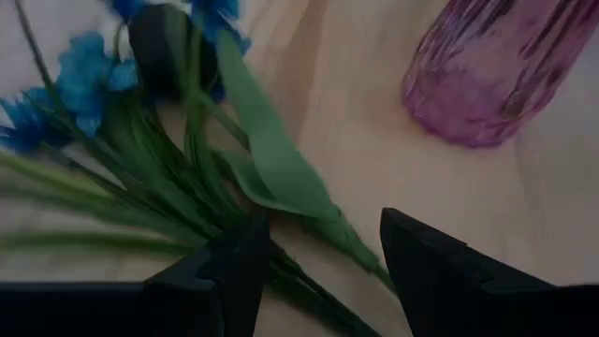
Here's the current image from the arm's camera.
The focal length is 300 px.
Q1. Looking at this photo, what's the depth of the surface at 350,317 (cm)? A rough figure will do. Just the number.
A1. 11

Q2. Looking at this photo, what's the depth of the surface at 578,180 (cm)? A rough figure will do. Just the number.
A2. 15

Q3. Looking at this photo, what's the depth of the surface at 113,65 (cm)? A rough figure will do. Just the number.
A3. 15

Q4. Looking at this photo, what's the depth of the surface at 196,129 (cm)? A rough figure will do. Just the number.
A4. 14

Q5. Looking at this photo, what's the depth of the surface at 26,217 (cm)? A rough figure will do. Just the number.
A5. 12

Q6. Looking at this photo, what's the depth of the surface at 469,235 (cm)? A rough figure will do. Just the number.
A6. 13

